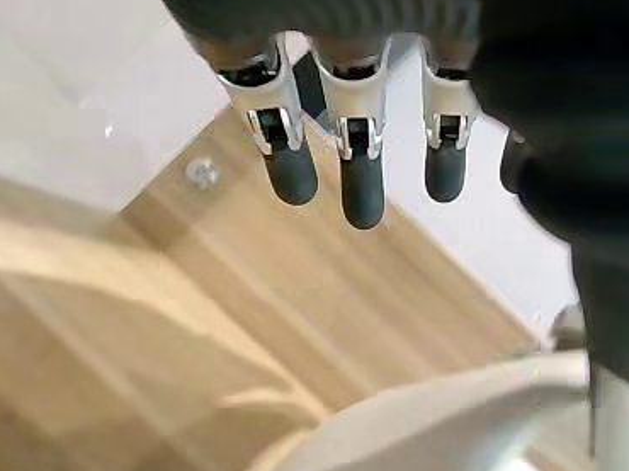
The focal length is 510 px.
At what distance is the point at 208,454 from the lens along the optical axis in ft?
0.241

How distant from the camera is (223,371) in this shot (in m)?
0.109

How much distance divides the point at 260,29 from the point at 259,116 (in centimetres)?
5.3

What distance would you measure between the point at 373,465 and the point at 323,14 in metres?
0.065

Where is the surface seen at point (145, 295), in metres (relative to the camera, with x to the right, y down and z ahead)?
(-0.035, 0.013, 0.115)

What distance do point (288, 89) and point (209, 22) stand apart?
0.053 m

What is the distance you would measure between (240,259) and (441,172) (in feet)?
0.207

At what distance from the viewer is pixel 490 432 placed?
0.077 meters

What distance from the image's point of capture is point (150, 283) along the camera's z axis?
0.125 m

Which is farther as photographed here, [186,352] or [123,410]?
[186,352]

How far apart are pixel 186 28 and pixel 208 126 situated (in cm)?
7.8

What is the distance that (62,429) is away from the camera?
0.192 ft

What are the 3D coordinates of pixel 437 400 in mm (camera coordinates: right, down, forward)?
(21, 28, 84)

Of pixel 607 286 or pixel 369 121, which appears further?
pixel 369 121

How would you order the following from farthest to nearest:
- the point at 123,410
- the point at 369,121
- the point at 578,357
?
the point at 369,121 > the point at 578,357 > the point at 123,410

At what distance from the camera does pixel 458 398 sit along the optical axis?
8.5cm

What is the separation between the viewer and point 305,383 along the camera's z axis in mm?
146

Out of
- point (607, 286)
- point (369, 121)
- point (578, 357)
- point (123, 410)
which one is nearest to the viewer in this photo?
point (607, 286)

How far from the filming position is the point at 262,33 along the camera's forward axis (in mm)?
87

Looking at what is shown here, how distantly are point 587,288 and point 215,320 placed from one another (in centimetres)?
10.5

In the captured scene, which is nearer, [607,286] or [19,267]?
[607,286]

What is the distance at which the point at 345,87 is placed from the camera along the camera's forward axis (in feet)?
0.428

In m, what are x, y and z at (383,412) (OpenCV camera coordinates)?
(0.011, 0.029, 0.080)
